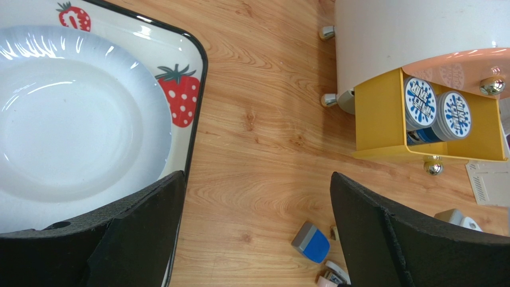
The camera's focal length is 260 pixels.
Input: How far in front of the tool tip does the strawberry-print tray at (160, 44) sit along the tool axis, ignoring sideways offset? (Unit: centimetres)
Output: around 23.9 centimetres
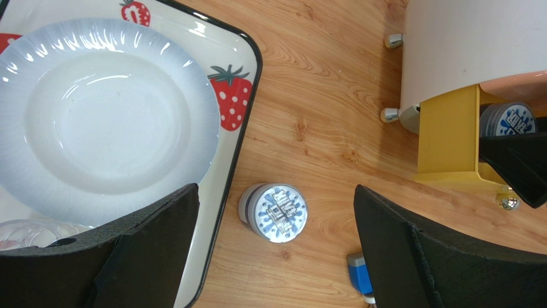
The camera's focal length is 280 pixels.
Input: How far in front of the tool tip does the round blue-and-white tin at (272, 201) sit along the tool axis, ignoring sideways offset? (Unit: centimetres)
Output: around 7.1 centimetres
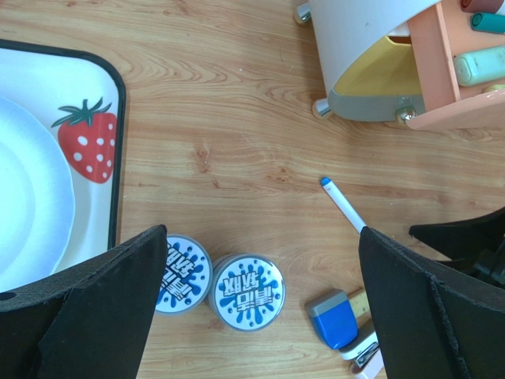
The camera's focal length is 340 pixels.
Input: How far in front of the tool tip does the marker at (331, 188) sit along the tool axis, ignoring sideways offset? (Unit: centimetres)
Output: around 17.8 centimetres
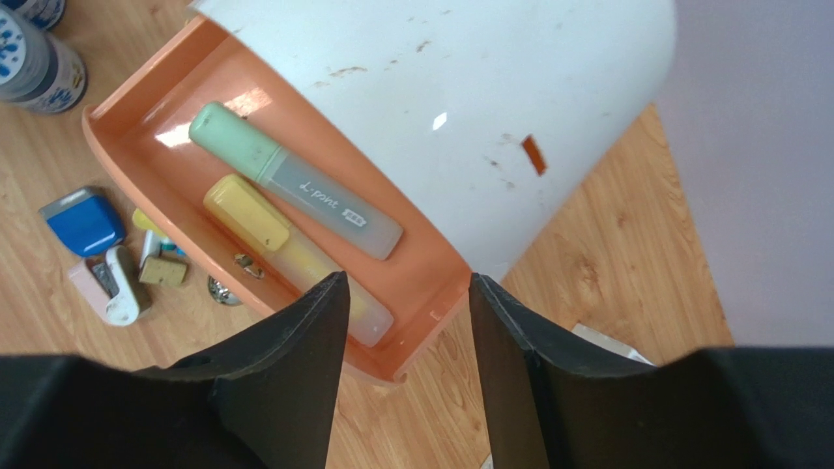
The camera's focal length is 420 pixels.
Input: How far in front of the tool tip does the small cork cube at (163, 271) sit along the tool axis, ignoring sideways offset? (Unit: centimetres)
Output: around 12.2 centimetres
